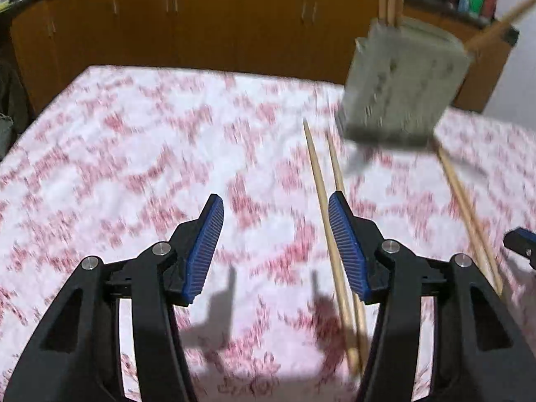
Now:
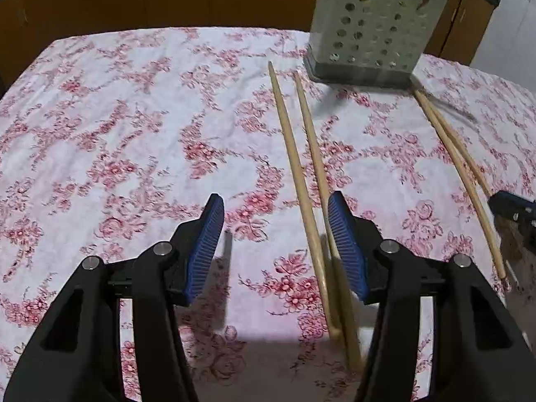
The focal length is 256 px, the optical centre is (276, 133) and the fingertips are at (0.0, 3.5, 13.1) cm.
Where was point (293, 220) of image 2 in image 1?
[324, 269]
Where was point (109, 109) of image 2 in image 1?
[155, 154]
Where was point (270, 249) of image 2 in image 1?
[305, 292]
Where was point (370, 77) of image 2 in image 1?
[394, 137]
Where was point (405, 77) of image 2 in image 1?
[426, 136]
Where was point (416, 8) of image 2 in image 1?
[440, 75]
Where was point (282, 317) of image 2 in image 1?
[311, 347]
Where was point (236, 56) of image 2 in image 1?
[273, 111]
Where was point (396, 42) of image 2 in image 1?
[421, 106]
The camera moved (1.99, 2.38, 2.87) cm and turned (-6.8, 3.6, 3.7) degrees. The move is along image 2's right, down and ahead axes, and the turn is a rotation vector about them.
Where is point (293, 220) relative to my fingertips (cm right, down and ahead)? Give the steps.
In image 1: (324, 269)
Lens distortion: too large to triangulate
Estimated depth ≈ 15.4 cm
Right of the camera ≈ 1.1 cm
Down from the camera ≈ 5.4 cm
Offset = (right, down, depth) - fingertips = (1.1, 5.4, 15.4) - (0.0, 3.5, 13.1) = (1.1, 1.9, 2.3) cm
Would closing now pinch that exact spot? no
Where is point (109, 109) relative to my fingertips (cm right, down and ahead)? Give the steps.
In image 1: (155, 154)
Lens distortion: too large to triangulate
Estimated depth ≈ 20.1 cm
Right of the camera ≈ -15.6 cm
Down from the camera ≈ -2.3 cm
Offset = (right, down, depth) - fingertips = (-15.6, -2.3, 20.1) - (0.0, 3.5, 13.1) = (-15.6, -5.8, 7.0) cm
Would closing now pinch that exact spot? no
